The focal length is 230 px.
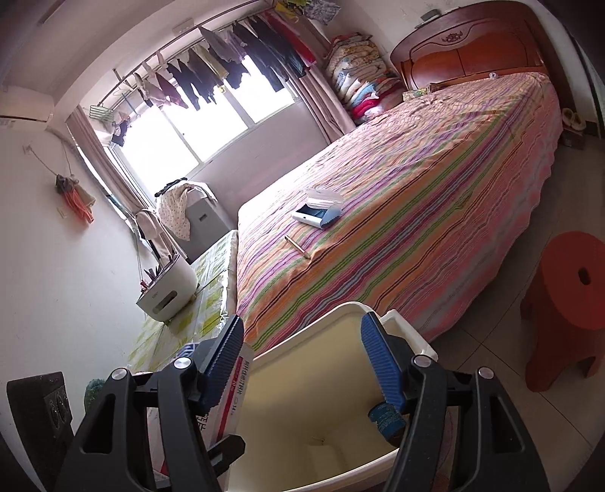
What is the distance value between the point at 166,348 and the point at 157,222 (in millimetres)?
1486

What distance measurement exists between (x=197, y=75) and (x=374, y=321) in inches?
103.61

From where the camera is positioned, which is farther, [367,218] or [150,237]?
[150,237]

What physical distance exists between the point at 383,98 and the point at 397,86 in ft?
0.929

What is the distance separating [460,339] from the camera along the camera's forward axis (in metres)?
0.507

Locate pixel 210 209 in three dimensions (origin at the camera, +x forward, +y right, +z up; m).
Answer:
(2.133, -0.901, 0.479)

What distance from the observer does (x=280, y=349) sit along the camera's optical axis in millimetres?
250

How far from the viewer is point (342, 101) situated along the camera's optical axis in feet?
7.776

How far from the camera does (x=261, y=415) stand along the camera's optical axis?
25.9 centimetres

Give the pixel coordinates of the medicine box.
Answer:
(235,386)

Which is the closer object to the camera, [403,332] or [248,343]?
[403,332]

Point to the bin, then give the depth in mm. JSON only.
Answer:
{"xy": [351, 305], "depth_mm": 242}

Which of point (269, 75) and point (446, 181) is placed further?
point (269, 75)

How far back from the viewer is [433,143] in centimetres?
46.7

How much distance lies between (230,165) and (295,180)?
184.1 centimetres

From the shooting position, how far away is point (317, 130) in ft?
8.699

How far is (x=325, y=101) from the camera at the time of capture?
91.37 inches

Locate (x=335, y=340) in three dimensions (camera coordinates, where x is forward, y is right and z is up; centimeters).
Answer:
(25.1, 3.7, -9.4)

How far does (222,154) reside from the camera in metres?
2.484
